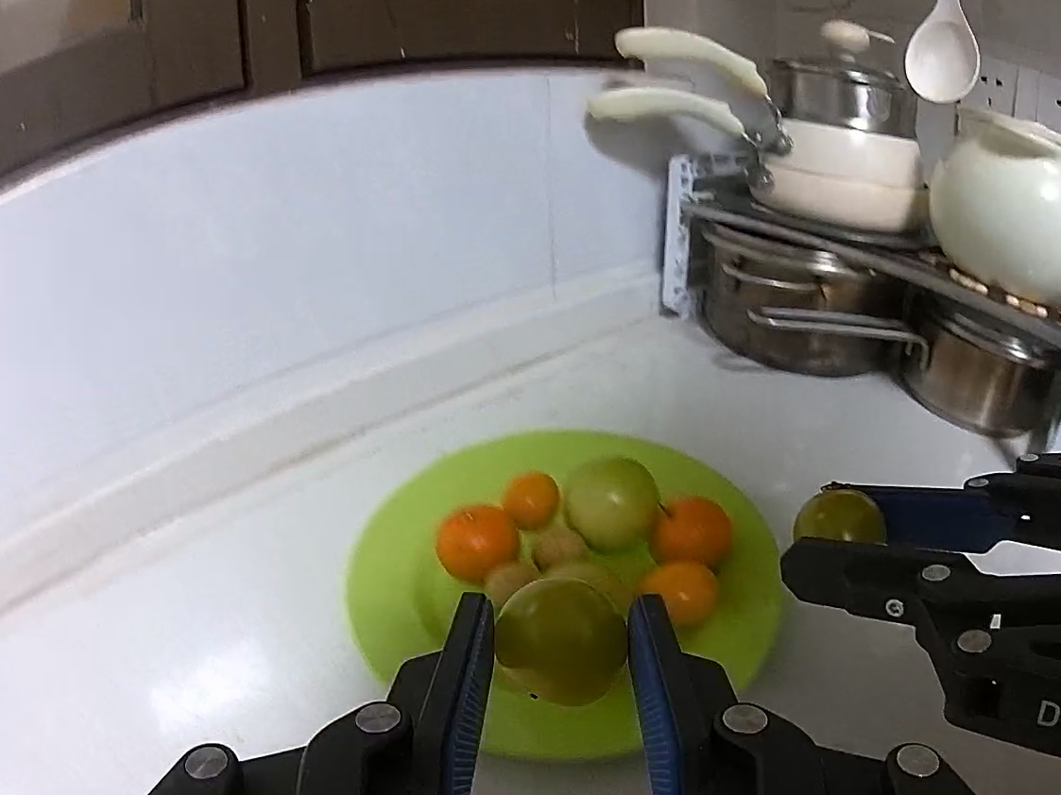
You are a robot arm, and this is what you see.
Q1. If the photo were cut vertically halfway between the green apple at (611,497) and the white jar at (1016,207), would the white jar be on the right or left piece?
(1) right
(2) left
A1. (1) right

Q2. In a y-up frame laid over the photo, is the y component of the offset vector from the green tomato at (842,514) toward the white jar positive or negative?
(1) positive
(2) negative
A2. (1) positive

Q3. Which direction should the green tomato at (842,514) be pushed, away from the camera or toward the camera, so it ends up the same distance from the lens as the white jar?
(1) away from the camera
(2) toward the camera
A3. (1) away from the camera

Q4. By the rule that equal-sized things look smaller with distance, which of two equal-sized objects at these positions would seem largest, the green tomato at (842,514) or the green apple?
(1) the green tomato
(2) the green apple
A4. (1) the green tomato

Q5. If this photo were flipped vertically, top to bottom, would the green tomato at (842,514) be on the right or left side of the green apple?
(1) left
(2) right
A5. (2) right

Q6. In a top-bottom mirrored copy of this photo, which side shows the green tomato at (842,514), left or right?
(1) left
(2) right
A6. (2) right

